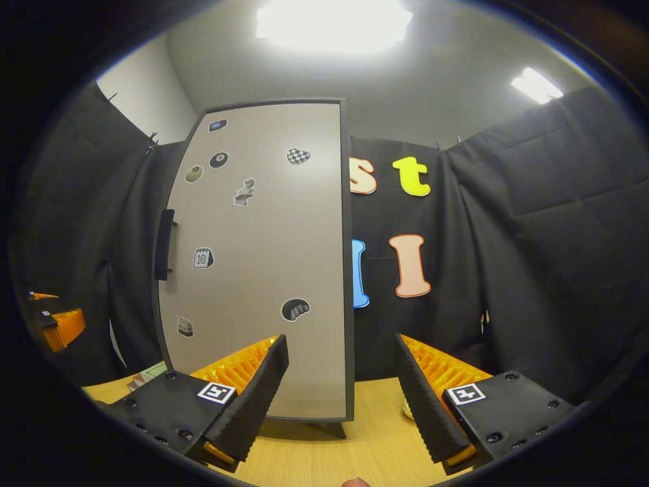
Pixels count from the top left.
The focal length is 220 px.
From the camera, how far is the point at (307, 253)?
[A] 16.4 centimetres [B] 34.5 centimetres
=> B
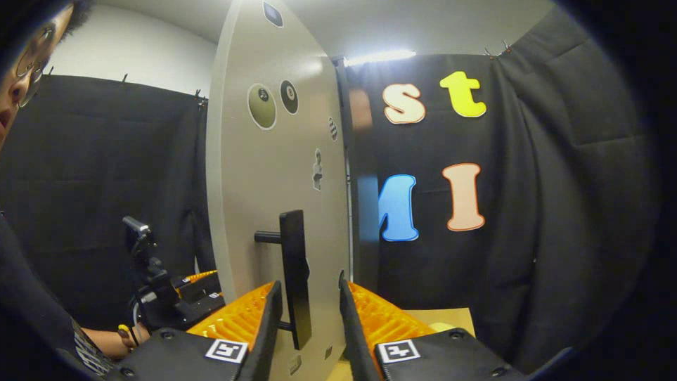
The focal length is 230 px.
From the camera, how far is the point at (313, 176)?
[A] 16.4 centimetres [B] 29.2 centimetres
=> B
